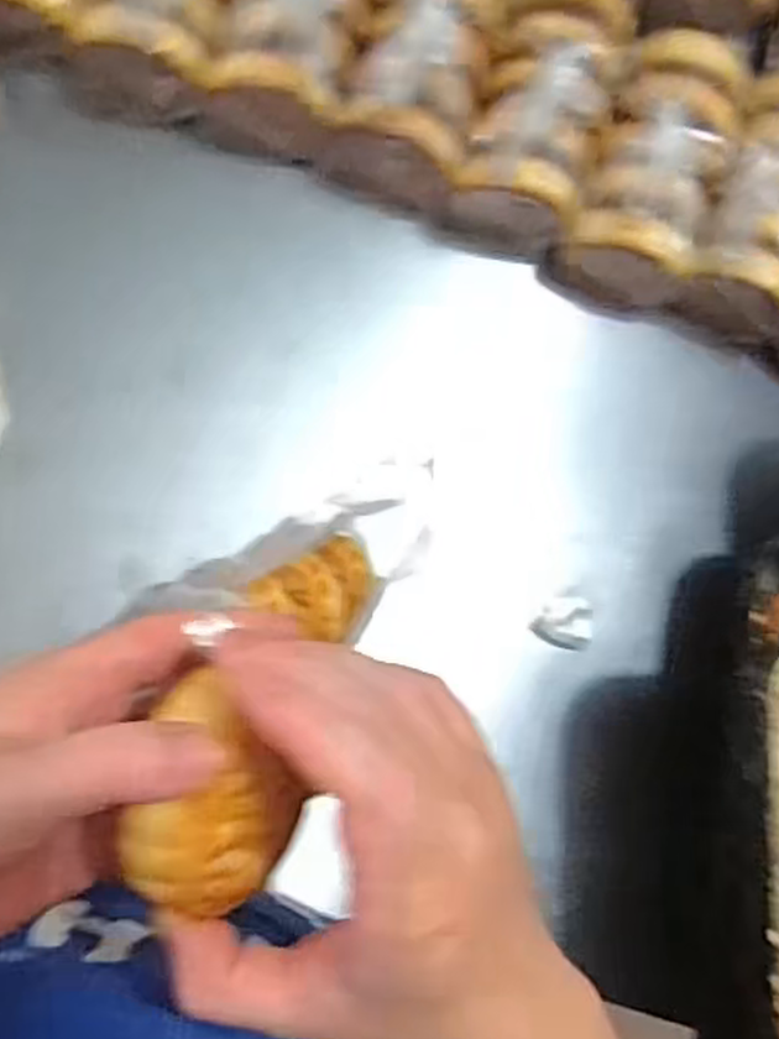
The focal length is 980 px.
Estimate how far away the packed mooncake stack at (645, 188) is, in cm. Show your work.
Endpoints: (716, 34), (595, 309)
Actual size ≈ 18.9 cm
Size in the image = √((716 - 595)² + (309 - 34)²) = 300 px
Distance from the camera = focal length · actual size / size in the image = 980 · 18.9 / 300 = 61.7 cm
